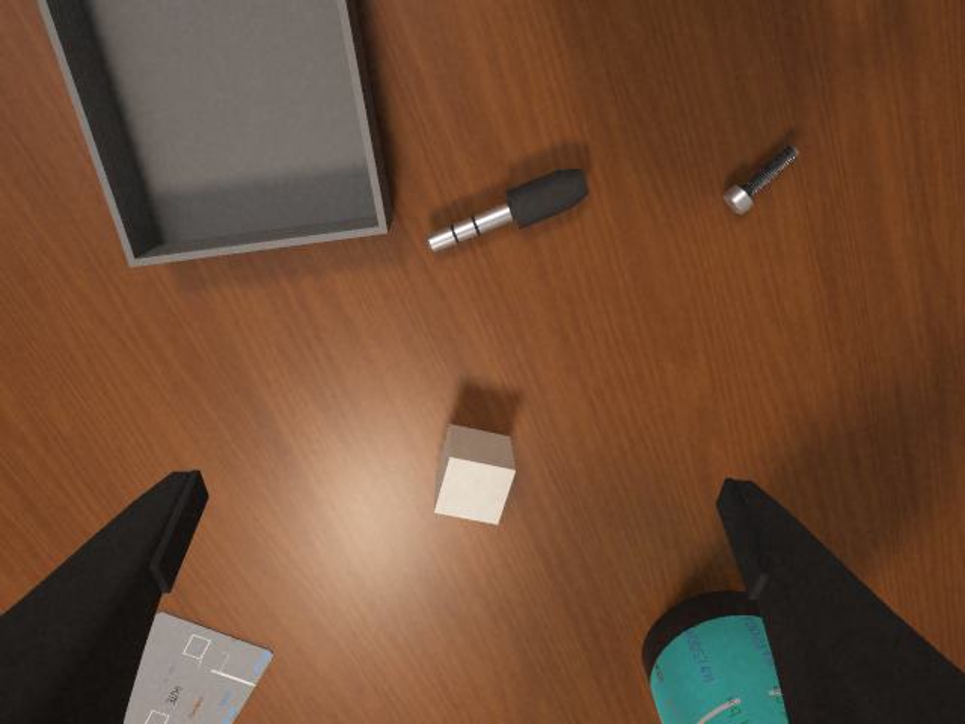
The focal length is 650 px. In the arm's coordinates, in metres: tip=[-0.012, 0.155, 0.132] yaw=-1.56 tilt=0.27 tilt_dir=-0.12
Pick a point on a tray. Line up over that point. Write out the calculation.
Tray: pixel (223, 121)
Going straight down, the gripper lands at: (456, 295)
Error right in the image ≈ -0.073 m
Error up in the image ≈ 0.057 m
Image right, in the arm's axes = (cos(yaw), sin(yaw)) = (cos(-1.56), sin(-1.56)) = (0.011, -1.000)
Image up, in the arm's axes = (-sin(yaw), cos(yaw)) = (1.000, 0.011)
Move = error right × image right + error up × image up = -0.073 × (0.011, -1.000) + 0.057 × (1.000, 0.011) = (0.056, 0.074) m
Goal = tip + move = (-0.012, 0.155) + (0.056, 0.074) = (0.044, 0.229) m
Distance to move = √(0.056² + 0.074²) = 0.093 m
Lined up already (within 0.02 m)? 0.093 ≥ 0.02, so no
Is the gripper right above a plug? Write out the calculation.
Plug: pixel (522, 205)
Going straight down, the gripper lands at: (456, 295)
Error right in the image ≈ 0.020 m
Error up in the image ≈ 0.035 m
Image right, in the arm's axes = (cos(yaw), sin(yaw)) = (cos(-1.56), sin(-1.56)) = (0.011, -1.000)
Image up, in the arm's axes = (-sin(yaw), cos(yaw)) = (1.000, 0.011)
Move = error right × image right + error up × image up = 0.020 × (0.011, -1.000) + 0.035 × (1.000, 0.011) = (0.035, -0.020) m
Goal = tip + move = (-0.012, 0.155) + (0.035, -0.020) = (0.023, 0.135) m
Distance to move = √(0.035² + (-0.020)²) = 0.040 m
Lined up (within 0.02 m)? 0.040 ≥ 0.02, so no
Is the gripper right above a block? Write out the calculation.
Block: pixel (474, 474)
Going straight down, the gripper lands at: (456, 295)
Error right in the image ≈ 0.006 m
Error up in the image ≈ -0.059 m
Image right, in the arm's axes = (cos(yaw), sin(yaw)) = (cos(-1.56), sin(-1.56)) = (0.011, -1.000)
Image up, in the arm's axes = (-sin(yaw), cos(yaw)) = (1.000, 0.011)
Move = error right × image right + error up × image up = 0.006 × (0.011, -1.000) + (-0.059) × (1.000, 0.011) = (-0.059, -0.007) m
Goal = tip + move = (-0.012, 0.155) + (-0.059, -0.007) = (-0.071, 0.148) m
Distance to move = √((-0.059)² + (-0.007)²) = 0.059 m
Lined up (within 0.02 m)? 0.059 ≥ 0.02, so no
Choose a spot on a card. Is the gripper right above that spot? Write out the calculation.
Card: pixel (193, 674)
Going straight down, the gripper lands at: (456, 295)
Error right in the image ≈ -0.119 m
Error up in the image ≈ -0.181 m
Image right, in the arm's axes = (cos(yaw), sin(yaw)) = (cos(-1.56), sin(-1.56)) = (0.011, -1.000)
Image up, in the arm's axes = (-sin(yaw), cos(yaw)) = (1.000, 0.011)
Move = error right × image right + error up × image up = -0.119 × (0.011, -1.000) + (-0.181) × (1.000, 0.011) = (-0.182, 0.117) m
Goal = tip + move = (-0.012, 0.155) + (-0.182, 0.117) = (-0.194, 0.272) m
Distance to move = √((-0.182)² + 0.117²) = 0.216 m
Lined up (within 0.02 m)? 0.216 ≥ 0.02, so no
